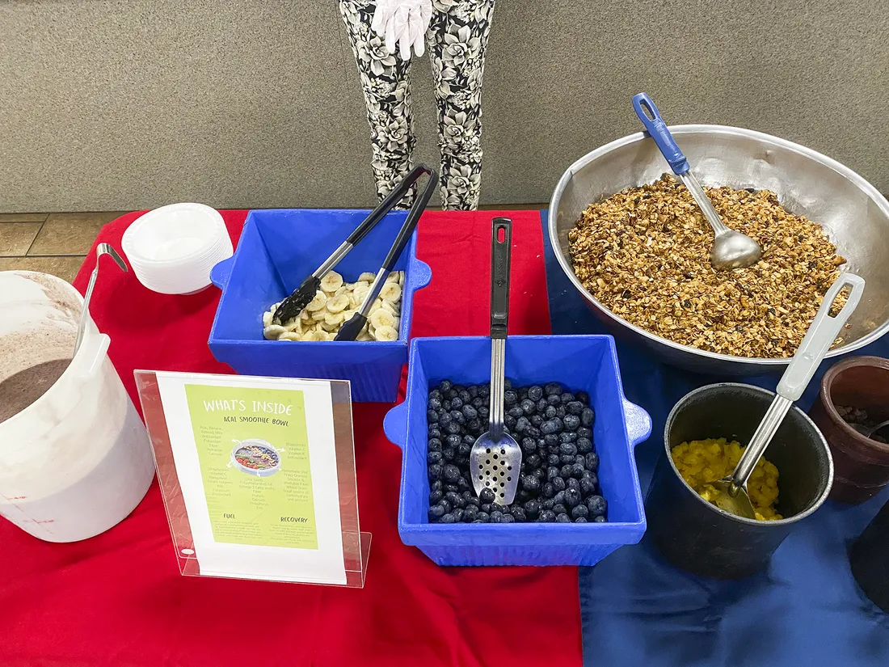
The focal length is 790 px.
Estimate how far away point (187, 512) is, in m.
0.878
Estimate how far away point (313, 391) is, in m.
0.799
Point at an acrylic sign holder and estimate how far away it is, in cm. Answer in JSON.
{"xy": [178, 504], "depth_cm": 87.3}
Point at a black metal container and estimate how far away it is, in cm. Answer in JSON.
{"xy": [709, 523], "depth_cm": 84.2}
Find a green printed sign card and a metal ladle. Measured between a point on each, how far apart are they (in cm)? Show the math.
Green printed sign card: at (258, 474), depth ≈ 84.3 cm
Metal ladle: at (787, 394), depth ≈ 83.1 cm
Offset in the image plane ≈ 56.7 cm
Depth offset = 84.3 − 83.1 = 1.2 cm
Straight-line distance = √(offset in the image plane² + depth offset²) = √(56.7² + 1.2²) = 56.7 cm
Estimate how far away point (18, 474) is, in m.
0.848
